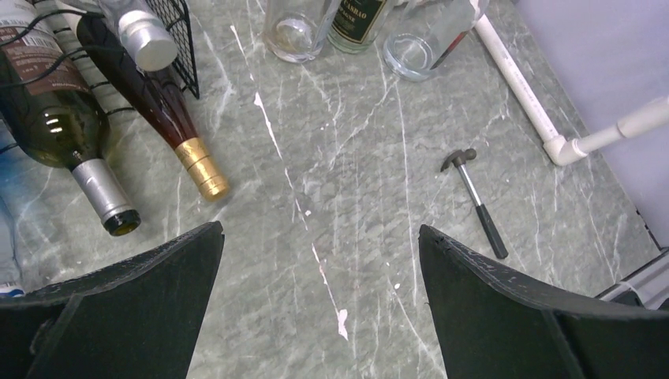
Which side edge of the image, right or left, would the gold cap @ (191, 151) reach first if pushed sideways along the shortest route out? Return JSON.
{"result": "left"}

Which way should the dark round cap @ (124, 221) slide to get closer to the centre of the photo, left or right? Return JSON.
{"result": "right"}

